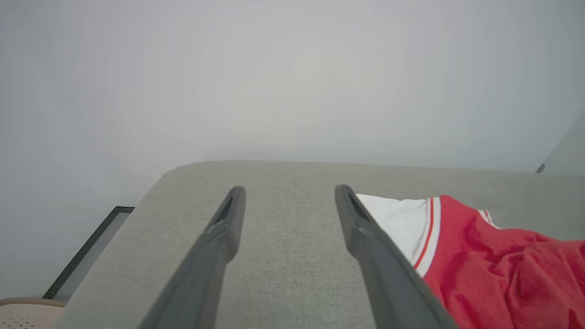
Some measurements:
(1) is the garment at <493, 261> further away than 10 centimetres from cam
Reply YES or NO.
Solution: YES
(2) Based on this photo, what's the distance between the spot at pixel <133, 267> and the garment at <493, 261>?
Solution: The distance separating the spot at pixel <133, 267> and the garment at <493, 261> is roughly 44.8 centimetres.
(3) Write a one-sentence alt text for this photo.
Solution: A red and white piece of fabric lies on a grey surface in front of a plain pale wall, seen between two gripper fingers.
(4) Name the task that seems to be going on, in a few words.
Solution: Handling or folding a garment
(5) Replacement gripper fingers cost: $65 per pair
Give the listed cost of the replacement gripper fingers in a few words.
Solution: $65 per pair
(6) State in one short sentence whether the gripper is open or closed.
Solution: The gripper is open.
